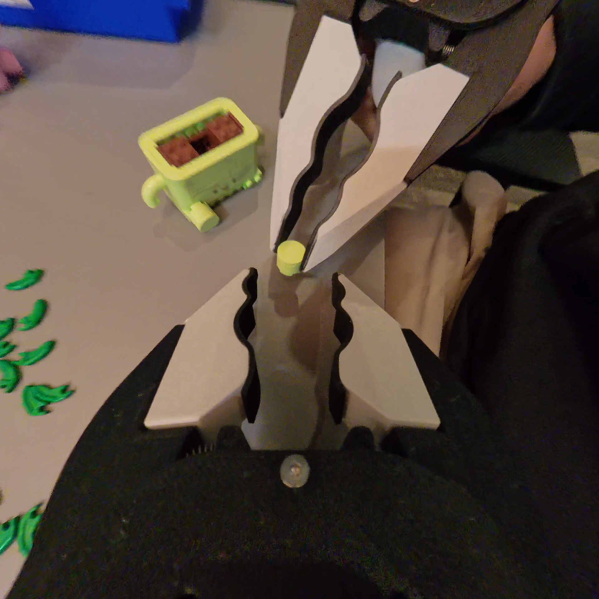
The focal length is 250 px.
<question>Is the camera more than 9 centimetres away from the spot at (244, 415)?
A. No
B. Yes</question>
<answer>A</answer>
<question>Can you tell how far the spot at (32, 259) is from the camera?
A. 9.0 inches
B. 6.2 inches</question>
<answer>B</answer>
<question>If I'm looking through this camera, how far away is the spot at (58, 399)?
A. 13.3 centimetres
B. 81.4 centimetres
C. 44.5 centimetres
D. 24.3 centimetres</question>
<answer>A</answer>
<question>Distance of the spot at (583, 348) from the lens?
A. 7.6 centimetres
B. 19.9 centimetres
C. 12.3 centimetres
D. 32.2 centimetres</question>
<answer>C</answer>
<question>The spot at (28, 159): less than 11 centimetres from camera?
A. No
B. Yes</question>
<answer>A</answer>
